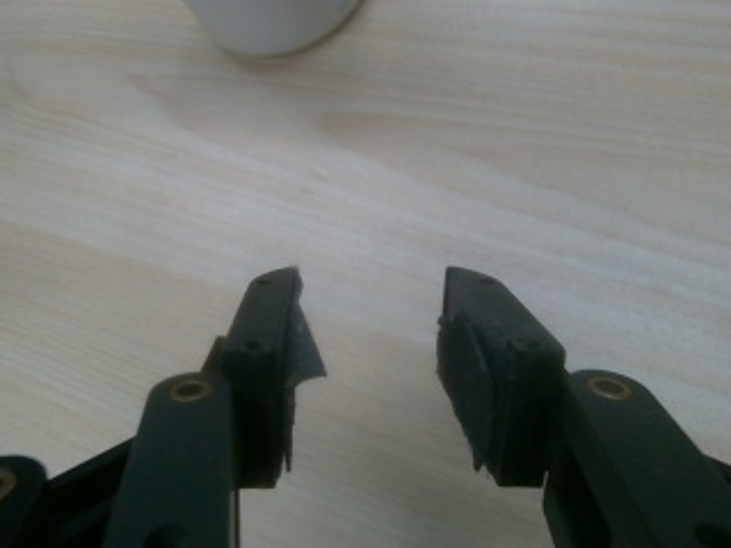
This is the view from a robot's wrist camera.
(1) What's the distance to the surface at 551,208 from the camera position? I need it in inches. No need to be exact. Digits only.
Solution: 6
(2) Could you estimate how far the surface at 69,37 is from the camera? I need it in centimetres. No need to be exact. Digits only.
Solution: 21
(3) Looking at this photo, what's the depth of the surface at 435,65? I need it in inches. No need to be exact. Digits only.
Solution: 7
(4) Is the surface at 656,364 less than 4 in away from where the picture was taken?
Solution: Nope
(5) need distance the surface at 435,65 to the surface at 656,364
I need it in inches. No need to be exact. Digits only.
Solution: 4
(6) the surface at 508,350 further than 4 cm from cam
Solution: Yep
